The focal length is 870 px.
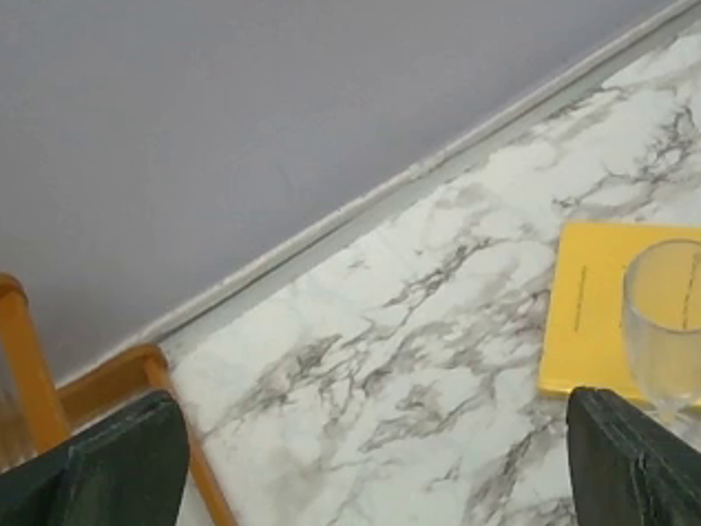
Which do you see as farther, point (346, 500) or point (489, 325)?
point (489, 325)

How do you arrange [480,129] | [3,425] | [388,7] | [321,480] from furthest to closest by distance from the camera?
1. [480,129]
2. [388,7]
3. [321,480]
4. [3,425]

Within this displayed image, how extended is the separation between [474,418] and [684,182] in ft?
0.862

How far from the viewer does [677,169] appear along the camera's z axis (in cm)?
69.3

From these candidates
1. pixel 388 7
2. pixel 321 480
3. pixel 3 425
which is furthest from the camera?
pixel 388 7

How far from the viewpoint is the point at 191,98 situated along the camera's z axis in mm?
618

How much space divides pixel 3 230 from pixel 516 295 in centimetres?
37.0

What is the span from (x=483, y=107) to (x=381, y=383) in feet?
0.910

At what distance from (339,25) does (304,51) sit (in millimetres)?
32

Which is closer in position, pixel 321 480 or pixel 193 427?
pixel 321 480

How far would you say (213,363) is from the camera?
697 mm

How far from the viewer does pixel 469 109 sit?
766 mm

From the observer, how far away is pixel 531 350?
0.631m

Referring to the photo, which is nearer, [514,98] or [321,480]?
[321,480]

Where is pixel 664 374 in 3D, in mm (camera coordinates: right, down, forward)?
(157, 56, 421)

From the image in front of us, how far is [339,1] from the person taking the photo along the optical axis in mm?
628

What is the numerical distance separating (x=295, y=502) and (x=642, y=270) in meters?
0.314

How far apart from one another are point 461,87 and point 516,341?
23.6 centimetres

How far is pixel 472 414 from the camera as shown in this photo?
614 millimetres

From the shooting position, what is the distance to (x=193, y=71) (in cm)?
60.7

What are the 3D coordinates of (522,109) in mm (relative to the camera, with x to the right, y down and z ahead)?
(155, -137, 775)

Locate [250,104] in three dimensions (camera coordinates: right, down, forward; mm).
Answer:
(-72, -115, 648)

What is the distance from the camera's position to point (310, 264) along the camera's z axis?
0.733m
